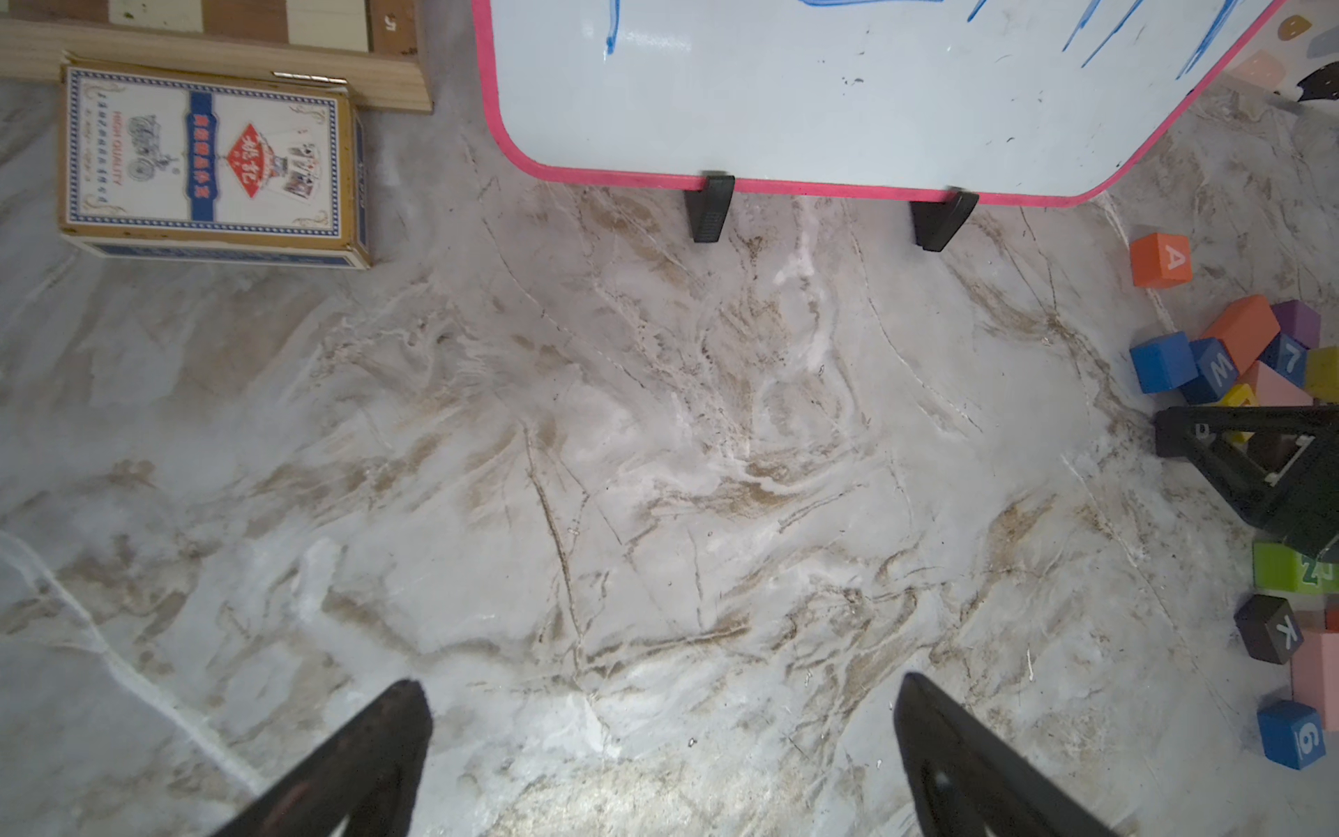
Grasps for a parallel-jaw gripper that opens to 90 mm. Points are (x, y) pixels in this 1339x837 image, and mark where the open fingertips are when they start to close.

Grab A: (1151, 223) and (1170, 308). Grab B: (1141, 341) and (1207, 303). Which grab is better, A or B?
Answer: A

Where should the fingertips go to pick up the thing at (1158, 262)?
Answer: [[1148, 216], [1158, 315]]

